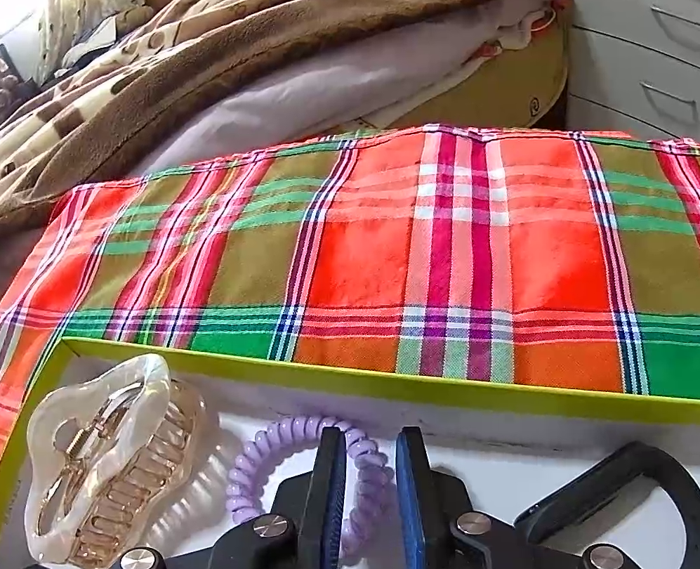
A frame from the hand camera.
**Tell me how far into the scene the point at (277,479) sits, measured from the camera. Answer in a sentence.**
The camera is 13.3 centimeters from the point at (277,479).

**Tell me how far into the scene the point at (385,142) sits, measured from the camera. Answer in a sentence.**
It's roughly 23.7 centimeters from the lens.

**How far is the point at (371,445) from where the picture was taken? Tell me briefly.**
Around 13.0 centimeters.

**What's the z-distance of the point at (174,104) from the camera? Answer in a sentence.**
The depth is 42.7 centimeters.

